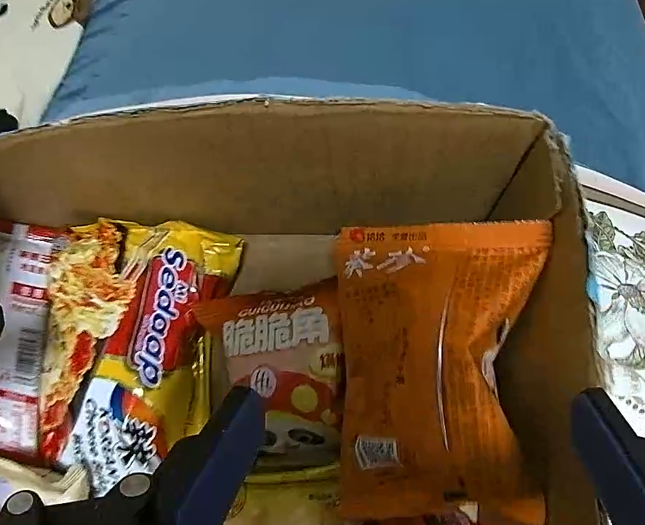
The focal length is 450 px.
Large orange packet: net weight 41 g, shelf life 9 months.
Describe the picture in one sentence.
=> An open cardboard box holds several colourful food packets, with dark gripper fingers reaching in from the bottom and right edges.
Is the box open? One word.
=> Yes
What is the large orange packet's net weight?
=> 41 g
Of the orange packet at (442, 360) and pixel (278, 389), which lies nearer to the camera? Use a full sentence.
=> Between the orange packet at (442, 360) and pixel (278, 389), the one more in the foreground is the orange packet at (442, 360).
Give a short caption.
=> Food packets in a cardboard box
